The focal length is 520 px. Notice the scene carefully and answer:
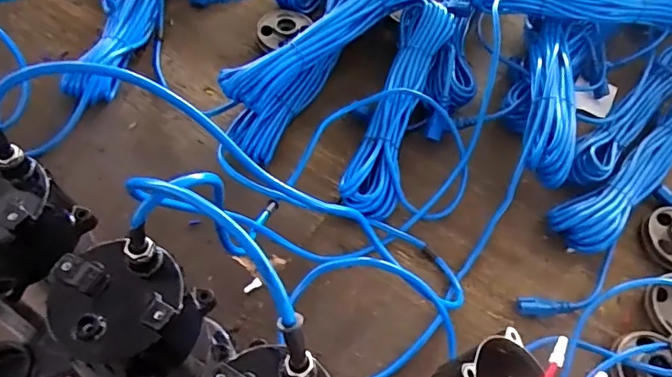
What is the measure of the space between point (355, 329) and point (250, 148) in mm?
258

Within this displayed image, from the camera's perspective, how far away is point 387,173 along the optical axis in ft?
2.159

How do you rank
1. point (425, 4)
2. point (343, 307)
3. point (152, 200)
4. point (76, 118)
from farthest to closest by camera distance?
point (425, 4) → point (76, 118) → point (343, 307) → point (152, 200)

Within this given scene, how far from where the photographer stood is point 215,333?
1.773 ft

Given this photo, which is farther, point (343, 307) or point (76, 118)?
point (76, 118)

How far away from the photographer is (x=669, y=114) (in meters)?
0.761

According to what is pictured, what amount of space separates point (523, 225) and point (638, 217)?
0.519ft

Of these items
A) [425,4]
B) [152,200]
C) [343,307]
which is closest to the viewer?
[152,200]

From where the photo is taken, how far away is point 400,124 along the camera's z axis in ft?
2.261

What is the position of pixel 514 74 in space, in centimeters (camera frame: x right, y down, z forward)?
(28.2, -18.0, 80.1)

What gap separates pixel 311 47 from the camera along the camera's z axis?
2.299 feet

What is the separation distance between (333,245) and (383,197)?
90 mm

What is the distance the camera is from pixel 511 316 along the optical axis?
61.0 cm

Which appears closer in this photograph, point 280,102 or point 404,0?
point 280,102

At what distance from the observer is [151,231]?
0.600 m

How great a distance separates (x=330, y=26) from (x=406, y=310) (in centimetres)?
39.5

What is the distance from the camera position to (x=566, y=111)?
0.649m

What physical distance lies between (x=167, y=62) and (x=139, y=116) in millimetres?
108

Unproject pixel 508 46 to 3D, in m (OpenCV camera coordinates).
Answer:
(0.298, -0.245, 0.876)

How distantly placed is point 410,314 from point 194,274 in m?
0.255

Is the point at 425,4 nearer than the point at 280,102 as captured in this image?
No

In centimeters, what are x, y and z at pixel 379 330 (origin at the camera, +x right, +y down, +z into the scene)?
(5.0, 16.3, 59.4)

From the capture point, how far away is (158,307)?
341mm
